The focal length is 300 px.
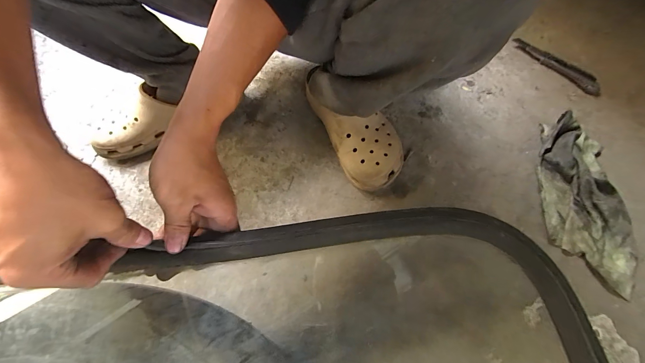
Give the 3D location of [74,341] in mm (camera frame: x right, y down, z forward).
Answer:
(-191, 124, 234)

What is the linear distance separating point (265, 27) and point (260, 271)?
305 mm

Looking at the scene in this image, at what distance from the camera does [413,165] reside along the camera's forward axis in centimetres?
49.7

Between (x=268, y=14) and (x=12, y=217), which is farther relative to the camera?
(x=268, y=14)

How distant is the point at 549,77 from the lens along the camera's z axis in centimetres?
59.6

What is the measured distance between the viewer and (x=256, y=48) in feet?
0.85

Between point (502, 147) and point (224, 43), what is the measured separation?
0.47m

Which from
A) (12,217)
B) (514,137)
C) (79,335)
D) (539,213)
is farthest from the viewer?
(514,137)

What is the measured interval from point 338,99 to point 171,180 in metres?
0.23

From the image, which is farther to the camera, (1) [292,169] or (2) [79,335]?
(1) [292,169]

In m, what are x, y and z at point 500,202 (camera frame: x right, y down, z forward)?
(0.283, 0.034, 0.462)

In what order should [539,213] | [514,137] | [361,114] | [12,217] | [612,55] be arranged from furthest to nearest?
[612,55], [514,137], [539,213], [361,114], [12,217]

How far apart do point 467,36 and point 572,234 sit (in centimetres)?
41.5

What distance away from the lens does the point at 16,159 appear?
16.4 cm

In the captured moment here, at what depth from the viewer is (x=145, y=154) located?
1.694 ft

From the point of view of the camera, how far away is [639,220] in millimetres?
537

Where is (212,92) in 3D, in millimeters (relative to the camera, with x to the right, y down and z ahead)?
(-91, -73, 247)

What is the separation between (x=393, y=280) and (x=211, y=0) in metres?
0.46

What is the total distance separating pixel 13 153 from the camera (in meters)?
0.16

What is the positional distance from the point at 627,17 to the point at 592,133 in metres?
0.36

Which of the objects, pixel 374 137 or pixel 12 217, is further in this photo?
pixel 374 137

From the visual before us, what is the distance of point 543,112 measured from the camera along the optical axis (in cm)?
54.6

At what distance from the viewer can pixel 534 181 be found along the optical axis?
0.47m
